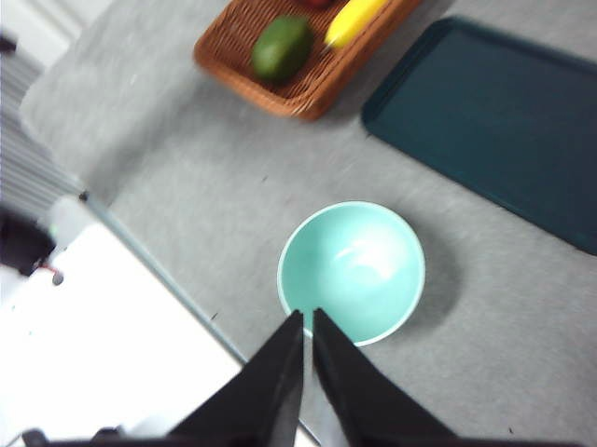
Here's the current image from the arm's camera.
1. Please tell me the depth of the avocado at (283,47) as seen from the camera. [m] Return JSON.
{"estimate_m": 0.473}
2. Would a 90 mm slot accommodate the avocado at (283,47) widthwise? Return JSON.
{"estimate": true}
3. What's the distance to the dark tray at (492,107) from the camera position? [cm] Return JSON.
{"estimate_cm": 40.7}
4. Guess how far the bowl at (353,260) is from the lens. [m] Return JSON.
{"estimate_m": 0.397}
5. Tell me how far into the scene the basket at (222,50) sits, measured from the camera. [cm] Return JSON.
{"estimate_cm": 51.6}
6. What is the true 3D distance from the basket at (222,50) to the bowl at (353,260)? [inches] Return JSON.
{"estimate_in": 12.2}
